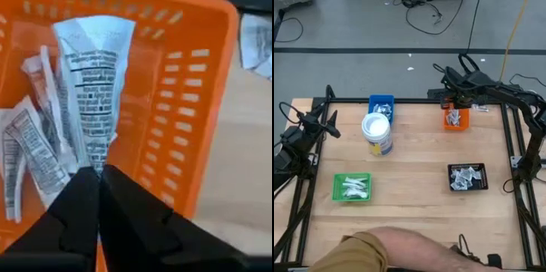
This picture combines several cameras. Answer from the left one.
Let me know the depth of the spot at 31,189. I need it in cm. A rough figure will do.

about 20 cm

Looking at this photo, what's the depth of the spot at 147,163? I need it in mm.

about 202 mm

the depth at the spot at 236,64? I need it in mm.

about 216 mm

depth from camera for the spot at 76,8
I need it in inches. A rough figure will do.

about 7 in

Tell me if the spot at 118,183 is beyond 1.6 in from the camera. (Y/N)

Y

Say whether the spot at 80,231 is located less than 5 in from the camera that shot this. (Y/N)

Y

